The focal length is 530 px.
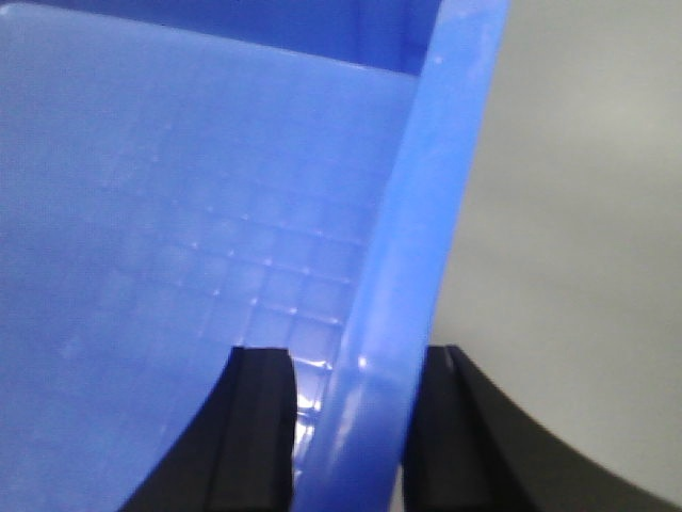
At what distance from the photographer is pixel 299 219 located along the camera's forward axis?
0.28 m

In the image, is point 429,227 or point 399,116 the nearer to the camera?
point 429,227

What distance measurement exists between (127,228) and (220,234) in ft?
0.16

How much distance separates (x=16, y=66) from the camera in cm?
33.5

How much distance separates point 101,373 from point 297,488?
7.25 inches

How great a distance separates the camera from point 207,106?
0.30 meters

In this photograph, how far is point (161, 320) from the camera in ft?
0.85

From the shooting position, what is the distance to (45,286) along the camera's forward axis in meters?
0.27

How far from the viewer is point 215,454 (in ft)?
0.26

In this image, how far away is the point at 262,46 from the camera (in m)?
0.30

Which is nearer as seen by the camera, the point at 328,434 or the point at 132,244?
the point at 328,434

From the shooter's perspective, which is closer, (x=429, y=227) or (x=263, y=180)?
(x=429, y=227)

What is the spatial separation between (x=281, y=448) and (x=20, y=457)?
0.709 ft

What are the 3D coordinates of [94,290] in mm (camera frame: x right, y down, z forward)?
(-121, 26, 262)

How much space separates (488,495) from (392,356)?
0.104 ft

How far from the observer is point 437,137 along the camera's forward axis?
0.14 metres

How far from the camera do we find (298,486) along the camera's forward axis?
0.322 ft

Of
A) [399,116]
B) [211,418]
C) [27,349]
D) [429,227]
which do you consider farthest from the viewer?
[399,116]

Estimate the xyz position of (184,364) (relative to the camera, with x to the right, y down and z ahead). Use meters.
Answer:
(-0.075, 0.061, 0.257)

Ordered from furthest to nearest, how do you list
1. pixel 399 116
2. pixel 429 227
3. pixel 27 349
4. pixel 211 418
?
pixel 399 116 → pixel 27 349 → pixel 429 227 → pixel 211 418

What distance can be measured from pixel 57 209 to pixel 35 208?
1.7 centimetres

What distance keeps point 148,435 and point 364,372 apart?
0.609ft

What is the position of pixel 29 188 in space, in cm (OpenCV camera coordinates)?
(-17.6, -2.9, 30.2)
